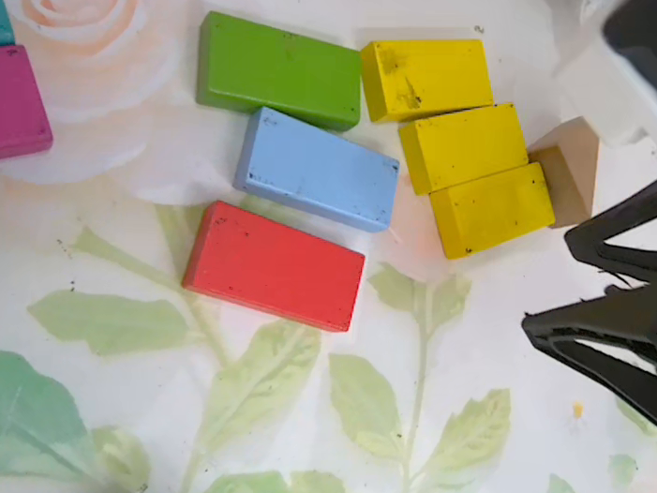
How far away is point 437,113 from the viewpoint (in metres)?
0.282

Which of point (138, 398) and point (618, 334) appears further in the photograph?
point (138, 398)

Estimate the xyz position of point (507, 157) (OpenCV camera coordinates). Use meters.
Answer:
(0.086, -0.040, 0.290)

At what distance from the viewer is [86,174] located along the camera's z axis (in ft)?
0.765

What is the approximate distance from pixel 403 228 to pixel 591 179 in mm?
98

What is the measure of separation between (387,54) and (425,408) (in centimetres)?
14.4

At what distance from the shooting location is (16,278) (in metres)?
0.222

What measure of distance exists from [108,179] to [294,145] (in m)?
0.064

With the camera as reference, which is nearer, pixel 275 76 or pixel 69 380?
pixel 69 380

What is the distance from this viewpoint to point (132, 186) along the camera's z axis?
0.783 ft

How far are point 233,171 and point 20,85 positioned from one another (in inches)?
2.80

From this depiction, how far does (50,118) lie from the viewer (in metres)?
0.230

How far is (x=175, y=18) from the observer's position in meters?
0.250

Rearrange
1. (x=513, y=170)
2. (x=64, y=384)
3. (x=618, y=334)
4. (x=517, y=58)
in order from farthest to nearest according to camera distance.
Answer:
(x=517, y=58) → (x=513, y=170) → (x=64, y=384) → (x=618, y=334)

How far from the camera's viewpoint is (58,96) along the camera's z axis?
0.232m

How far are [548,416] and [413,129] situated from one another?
0.149m

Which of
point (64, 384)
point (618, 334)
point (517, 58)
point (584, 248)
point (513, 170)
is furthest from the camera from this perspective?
point (517, 58)

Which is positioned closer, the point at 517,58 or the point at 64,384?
the point at 64,384

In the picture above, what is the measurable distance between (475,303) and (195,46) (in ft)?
0.513

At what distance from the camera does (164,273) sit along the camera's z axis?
24.0 cm

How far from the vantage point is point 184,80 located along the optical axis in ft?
0.819

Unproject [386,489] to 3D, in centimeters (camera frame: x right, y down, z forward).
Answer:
(2.6, 9.3, 26.4)

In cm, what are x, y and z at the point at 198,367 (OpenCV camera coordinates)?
(-4.3, 4.0, 24.1)
